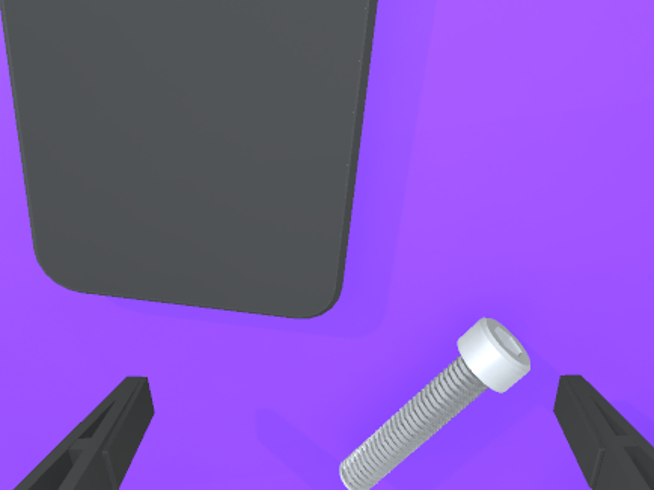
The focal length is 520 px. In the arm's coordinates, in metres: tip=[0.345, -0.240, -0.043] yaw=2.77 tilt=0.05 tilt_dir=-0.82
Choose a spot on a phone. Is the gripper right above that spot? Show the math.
Phone: at (192, 118)
Where the gripper would land: (357, 353)
Error right in the picture ≈ -0.032 m
Error up in the picture ≈ 0.062 m
Picture right, in the arm's axes = (cos(yaw), sin(yaw)) = (cos(2.77), sin(2.77)) = (-0.932, 0.363)
Picture up, in the arm's axes = (-sin(yaw), cos(yaw)) = (-0.363, -0.932)
Move = error right * picture right + error up * picture up = -0.032 * (-0.932, 0.363) + 0.062 * (-0.363, -0.932) = (0.007, -0.069) m
Goal = tip + move = (0.345, -0.240) + (0.007, -0.069) = (0.352, -0.309) m
Distance to move = sqrt(0.007^2 + (-0.069)^2) = 0.069 m
Lined up (within 0.02 m)? 0.069 >= 0.02, so no
